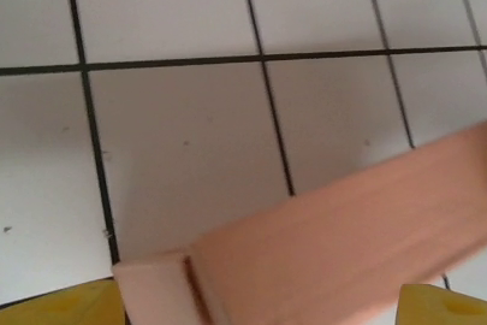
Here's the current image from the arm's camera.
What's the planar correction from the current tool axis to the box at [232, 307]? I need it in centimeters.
left 0.7 centimeters and down 2.3 centimeters
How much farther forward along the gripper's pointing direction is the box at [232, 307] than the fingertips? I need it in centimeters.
2.1 centimeters
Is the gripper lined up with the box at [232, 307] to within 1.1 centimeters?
no
